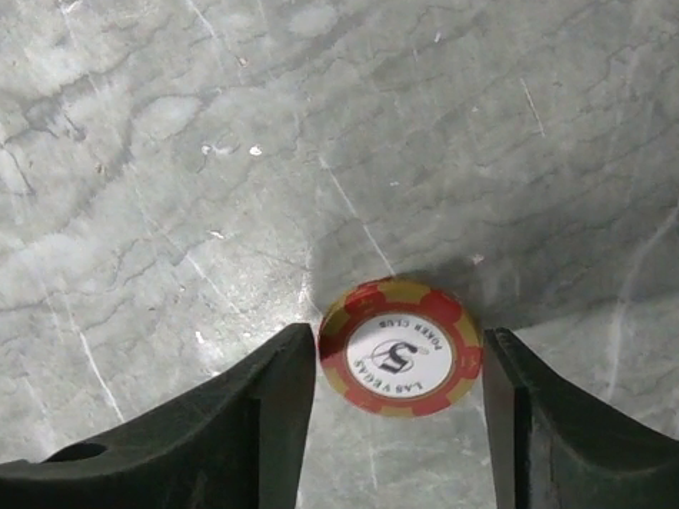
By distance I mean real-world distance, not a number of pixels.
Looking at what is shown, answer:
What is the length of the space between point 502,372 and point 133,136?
9.6 centimetres

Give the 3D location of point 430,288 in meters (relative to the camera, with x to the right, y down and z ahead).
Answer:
(0.022, 0.008, 0.147)

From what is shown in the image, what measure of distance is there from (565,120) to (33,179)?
12.2 cm

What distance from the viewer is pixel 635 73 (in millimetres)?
119

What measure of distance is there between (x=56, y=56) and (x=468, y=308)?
0.11m

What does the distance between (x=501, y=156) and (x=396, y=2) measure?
38 mm

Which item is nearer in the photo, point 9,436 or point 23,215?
point 23,215

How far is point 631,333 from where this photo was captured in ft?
0.48

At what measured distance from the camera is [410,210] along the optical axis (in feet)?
0.47

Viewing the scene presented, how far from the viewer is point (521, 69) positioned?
123mm

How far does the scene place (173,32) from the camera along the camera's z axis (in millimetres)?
133

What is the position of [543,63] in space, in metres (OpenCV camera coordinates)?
(0.041, -0.039, 0.121)

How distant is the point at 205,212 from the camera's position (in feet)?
0.50

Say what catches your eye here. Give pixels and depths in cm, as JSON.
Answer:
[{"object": "red-yellow chip", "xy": [400, 348], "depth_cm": 15.1}]

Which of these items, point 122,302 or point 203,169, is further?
point 122,302

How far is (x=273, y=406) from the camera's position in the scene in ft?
0.36

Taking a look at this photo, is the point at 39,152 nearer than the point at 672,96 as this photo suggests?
No

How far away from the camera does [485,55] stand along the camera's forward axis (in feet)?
0.40
